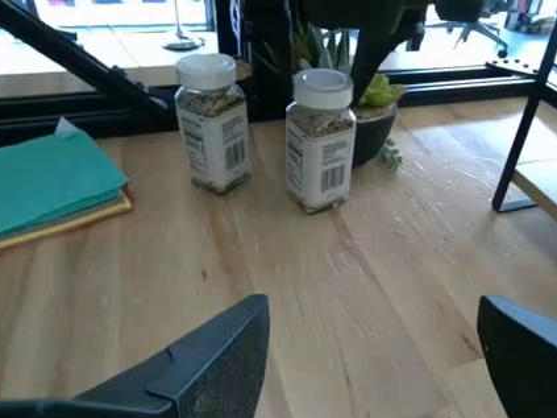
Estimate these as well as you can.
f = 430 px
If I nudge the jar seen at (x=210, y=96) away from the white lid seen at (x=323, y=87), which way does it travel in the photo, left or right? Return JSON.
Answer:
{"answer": "left"}
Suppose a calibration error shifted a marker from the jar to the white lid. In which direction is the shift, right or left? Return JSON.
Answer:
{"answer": "right"}
